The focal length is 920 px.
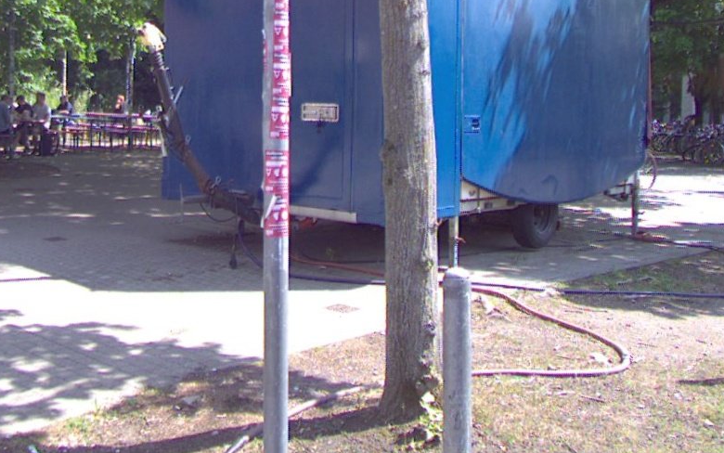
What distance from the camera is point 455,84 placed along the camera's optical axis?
7351 millimetres

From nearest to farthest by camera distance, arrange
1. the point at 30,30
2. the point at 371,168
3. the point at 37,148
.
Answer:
the point at 371,168, the point at 37,148, the point at 30,30

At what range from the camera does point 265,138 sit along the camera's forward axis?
7.53 meters

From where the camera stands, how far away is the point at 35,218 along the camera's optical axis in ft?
29.9

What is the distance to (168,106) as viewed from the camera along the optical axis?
6.65 meters

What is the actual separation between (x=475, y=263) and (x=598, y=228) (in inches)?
135

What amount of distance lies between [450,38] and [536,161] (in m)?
1.68

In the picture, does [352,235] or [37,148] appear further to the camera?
[37,148]

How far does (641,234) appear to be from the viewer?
34.1ft

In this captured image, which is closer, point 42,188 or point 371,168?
point 371,168

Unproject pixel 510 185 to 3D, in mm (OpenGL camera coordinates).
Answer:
(1190, 346, -8149)

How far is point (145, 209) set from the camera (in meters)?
10.3

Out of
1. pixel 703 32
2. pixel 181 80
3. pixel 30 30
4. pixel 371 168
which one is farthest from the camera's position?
pixel 703 32

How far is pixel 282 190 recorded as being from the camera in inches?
293

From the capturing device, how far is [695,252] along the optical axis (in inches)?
379

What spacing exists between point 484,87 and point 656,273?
2.07m

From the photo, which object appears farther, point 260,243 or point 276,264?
point 260,243

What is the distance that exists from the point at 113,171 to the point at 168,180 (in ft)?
26.4

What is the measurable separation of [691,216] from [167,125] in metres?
8.19

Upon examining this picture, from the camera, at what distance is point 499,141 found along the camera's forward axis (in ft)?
26.2

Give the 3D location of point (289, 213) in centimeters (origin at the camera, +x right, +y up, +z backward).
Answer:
(-60, 10, -774)

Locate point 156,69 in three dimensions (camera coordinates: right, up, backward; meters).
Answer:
(-1.44, 1.07, -6.39)

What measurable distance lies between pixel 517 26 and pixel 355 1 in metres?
1.77
